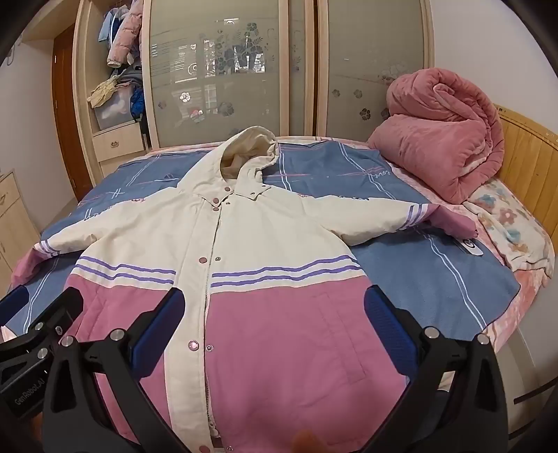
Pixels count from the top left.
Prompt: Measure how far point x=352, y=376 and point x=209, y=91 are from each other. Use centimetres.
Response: Around 127.1 centimetres, point to point.

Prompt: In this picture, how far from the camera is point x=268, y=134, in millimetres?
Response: 671 millimetres from the camera.

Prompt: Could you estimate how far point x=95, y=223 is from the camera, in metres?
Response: That's 0.397 metres.

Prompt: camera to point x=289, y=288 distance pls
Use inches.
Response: Somewhere near 12.2 inches.

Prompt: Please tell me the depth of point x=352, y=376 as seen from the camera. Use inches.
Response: Close to 8.2 inches.

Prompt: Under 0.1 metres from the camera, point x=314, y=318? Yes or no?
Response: No

